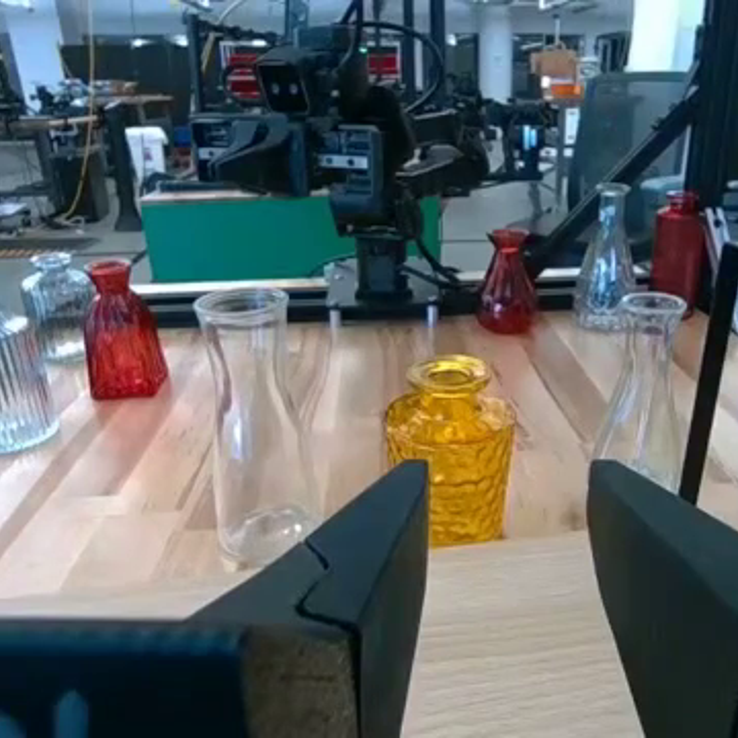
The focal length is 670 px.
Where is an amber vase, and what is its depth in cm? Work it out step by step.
Pixel: (449, 423)
Endpoints: (388, 449), (509, 449)
Span in the image = 509 − 388 = 121 px
Actual span ≈ 6.5 cm
Depth = focal length × actual span / span in the image = 670 × 6.5 / 121 = 36.0 cm
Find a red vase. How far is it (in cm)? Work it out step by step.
Pixel: (121, 345)
Endpoints: (117, 261), (129, 396)
Span in the image = √((129 − 117)² + (396 − 261)²) = 136 px
Actual span ≈ 11.3 cm
Depth = focal length × actual span / span in the image = 670 × 11.3 / 136 = 55.7 cm
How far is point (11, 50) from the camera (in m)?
4.446
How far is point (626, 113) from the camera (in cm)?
253.2
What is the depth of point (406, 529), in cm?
8.0
